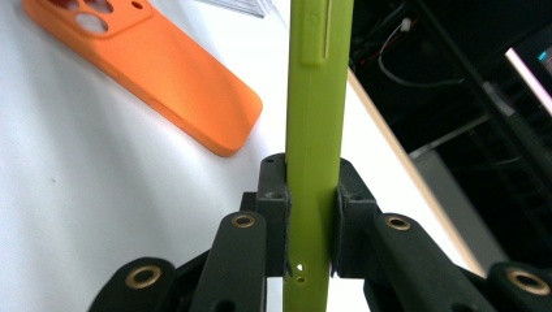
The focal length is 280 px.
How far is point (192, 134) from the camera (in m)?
0.19
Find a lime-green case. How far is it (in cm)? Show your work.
Pixel: (320, 16)
Opposite edges: (286, 153), (338, 157)
Span in the image = sqrt((338 - 286)^2 + (157 - 153)^2) = 52 px
True span: about 1.4 cm
Distance = focal length * true span / span in the image = 280 * 1.4 / 52 = 7.5 cm
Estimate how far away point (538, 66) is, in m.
1.00
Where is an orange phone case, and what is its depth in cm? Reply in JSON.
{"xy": [138, 48], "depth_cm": 18.6}
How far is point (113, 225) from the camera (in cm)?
13.8
